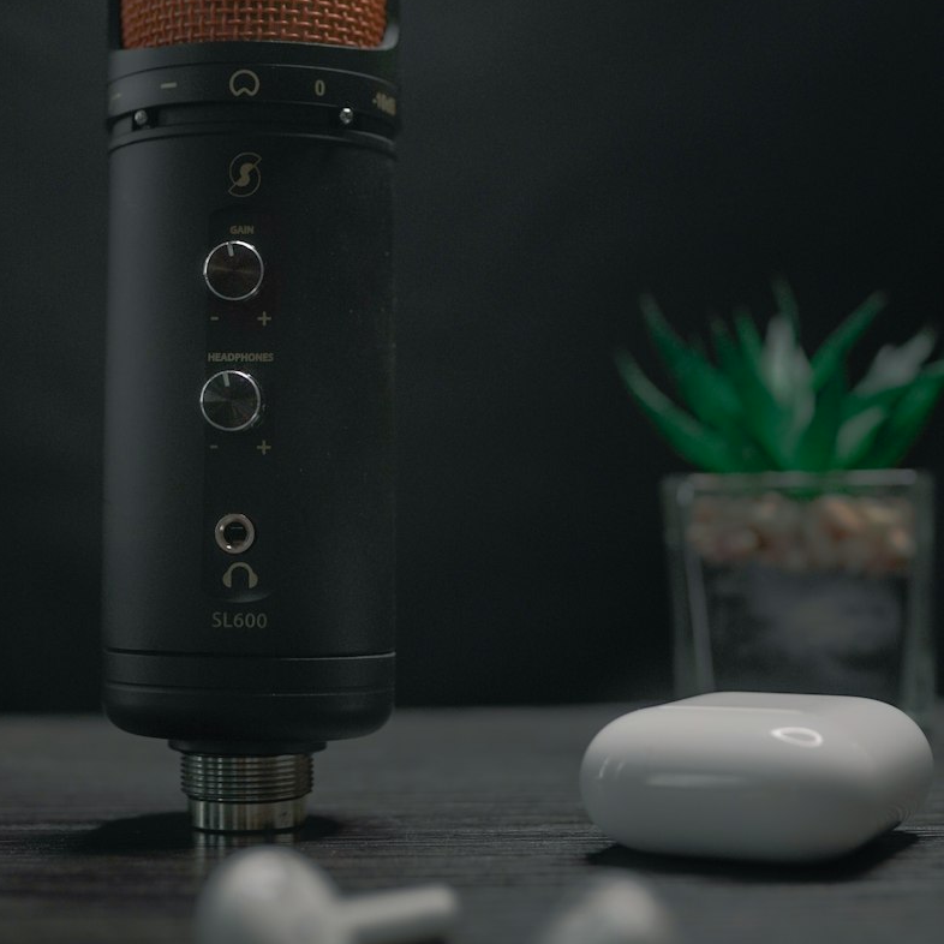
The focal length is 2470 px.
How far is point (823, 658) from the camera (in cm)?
55.7
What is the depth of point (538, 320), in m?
0.669
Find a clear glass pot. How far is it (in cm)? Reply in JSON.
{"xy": [804, 583], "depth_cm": 56.2}
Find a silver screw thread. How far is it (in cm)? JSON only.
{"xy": [246, 792], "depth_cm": 40.6}
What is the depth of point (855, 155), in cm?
68.3
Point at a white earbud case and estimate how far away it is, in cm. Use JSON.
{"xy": [756, 776], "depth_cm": 37.9}
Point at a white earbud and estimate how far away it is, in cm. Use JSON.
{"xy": [302, 924], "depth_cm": 32.1}
